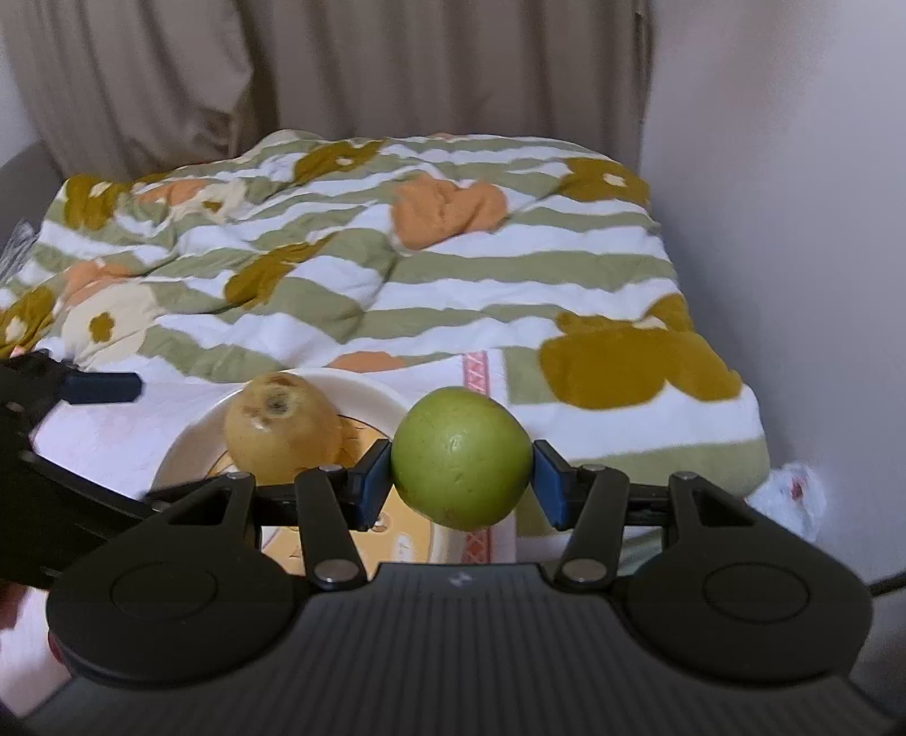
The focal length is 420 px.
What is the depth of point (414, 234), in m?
0.714
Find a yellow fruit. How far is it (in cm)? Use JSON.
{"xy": [281, 428], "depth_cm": 20.9}
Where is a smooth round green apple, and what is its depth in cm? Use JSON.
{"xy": [460, 456], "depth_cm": 11.8}
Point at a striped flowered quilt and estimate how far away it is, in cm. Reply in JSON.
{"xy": [407, 261], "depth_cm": 70.3}
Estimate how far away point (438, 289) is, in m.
0.656
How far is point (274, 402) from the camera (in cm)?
21.6
